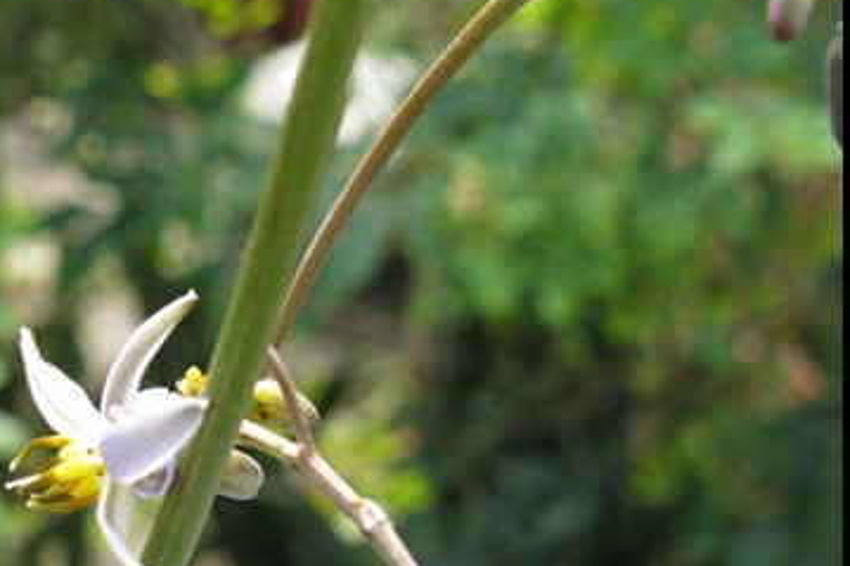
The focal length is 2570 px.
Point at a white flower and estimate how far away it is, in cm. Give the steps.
Location: (107, 436)
Opposite edges: (112, 550), (169, 304)
Apparent span = sqrt((169 - 112)^2 + (550 - 304)^2) = 253 px
True span ≈ 1.9 cm
Distance from the camera = focal length * true span / apparent span = 2570 * 1.9 / 253 = 19.3 cm
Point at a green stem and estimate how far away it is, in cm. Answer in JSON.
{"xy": [214, 436], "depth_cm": 17.1}
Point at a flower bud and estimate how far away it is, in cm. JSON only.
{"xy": [834, 84], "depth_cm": 18.2}
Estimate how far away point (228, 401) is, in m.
0.170
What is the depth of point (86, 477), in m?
0.196
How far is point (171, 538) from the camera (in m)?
0.172
